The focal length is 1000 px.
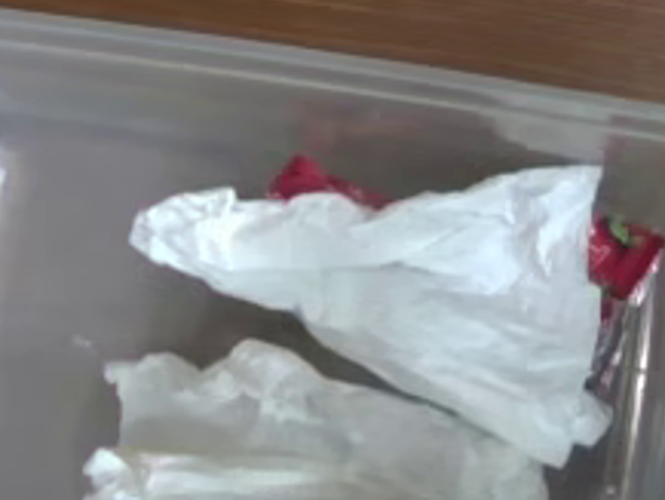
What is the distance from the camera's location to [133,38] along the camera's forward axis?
0.302 m

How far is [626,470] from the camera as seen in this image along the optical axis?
0.342m

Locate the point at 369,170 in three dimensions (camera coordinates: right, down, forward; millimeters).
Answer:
(14, -28, 356)

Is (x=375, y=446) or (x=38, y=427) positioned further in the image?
(x=38, y=427)

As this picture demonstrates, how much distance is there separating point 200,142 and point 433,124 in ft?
0.371

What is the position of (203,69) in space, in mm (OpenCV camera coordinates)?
(-35, -52, 300)

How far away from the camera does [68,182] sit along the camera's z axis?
1.327 feet

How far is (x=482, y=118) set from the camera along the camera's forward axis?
28.8 centimetres

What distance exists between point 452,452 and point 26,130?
0.205 m

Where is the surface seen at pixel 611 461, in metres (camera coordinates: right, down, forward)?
(0.099, 0.076, 0.344)

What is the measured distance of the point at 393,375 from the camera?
324 millimetres

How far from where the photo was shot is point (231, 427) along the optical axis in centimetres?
34.7

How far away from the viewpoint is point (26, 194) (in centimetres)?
40.9

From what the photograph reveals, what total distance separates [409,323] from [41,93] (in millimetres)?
151

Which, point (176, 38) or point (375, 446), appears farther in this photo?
point (375, 446)

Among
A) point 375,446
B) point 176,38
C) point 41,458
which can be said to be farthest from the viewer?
point 41,458

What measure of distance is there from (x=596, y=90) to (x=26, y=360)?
0.777ft

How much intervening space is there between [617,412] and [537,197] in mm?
89

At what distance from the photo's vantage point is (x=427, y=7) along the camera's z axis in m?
0.380

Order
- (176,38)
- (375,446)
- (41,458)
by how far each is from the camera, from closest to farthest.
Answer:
(176,38)
(375,446)
(41,458)

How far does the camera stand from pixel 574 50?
0.364 meters

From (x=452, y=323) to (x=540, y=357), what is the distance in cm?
3.0

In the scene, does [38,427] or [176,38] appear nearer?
[176,38]
